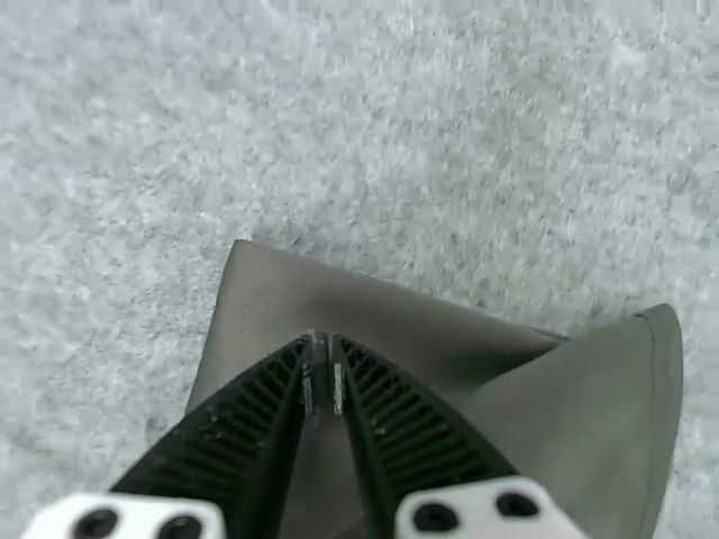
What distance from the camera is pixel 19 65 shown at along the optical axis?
0.143 metres

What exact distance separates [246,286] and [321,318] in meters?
0.025

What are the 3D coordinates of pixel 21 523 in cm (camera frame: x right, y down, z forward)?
(-9.3, 7.5, 14.5)

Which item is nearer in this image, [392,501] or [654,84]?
[392,501]

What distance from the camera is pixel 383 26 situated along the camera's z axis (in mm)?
171

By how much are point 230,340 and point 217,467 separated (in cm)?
6.9

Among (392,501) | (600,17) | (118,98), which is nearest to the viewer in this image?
(392,501)

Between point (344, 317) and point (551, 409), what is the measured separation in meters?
0.073

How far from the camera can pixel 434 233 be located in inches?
7.02

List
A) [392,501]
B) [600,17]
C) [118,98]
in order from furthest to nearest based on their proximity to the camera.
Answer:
[600,17]
[118,98]
[392,501]

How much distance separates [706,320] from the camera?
0.208m

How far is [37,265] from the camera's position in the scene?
0.146 m

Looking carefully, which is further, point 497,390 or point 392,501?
point 497,390

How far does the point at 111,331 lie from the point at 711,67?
243 millimetres

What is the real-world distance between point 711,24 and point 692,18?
10 mm

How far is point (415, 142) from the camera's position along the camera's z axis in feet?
0.575

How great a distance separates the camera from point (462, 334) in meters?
0.165

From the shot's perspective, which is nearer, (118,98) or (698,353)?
(118,98)

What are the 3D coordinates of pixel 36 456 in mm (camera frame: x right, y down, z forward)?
(-89, 55, 146)

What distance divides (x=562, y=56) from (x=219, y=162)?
13.0 cm

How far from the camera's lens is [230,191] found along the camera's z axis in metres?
0.159

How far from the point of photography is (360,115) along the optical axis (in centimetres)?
16.9

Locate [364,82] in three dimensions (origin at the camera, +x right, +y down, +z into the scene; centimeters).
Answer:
(0.6, -5.9, 17.0)
